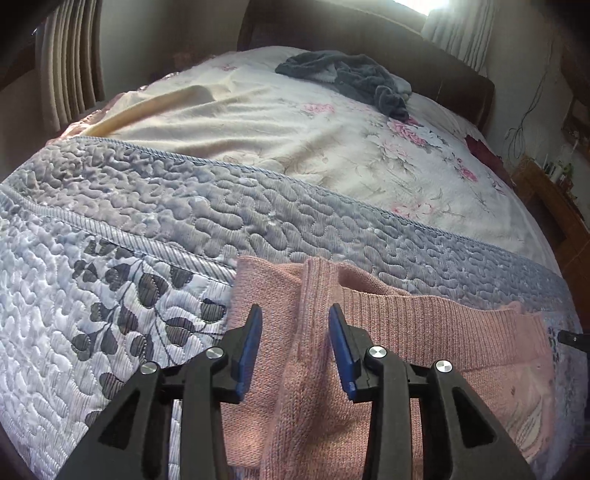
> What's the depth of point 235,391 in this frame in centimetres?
Roughly 6.3 cm from the viewpoint.
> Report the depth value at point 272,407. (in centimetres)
Depth: 11.7 cm.
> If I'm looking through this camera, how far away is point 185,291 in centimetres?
Approximately 16.6 cm.
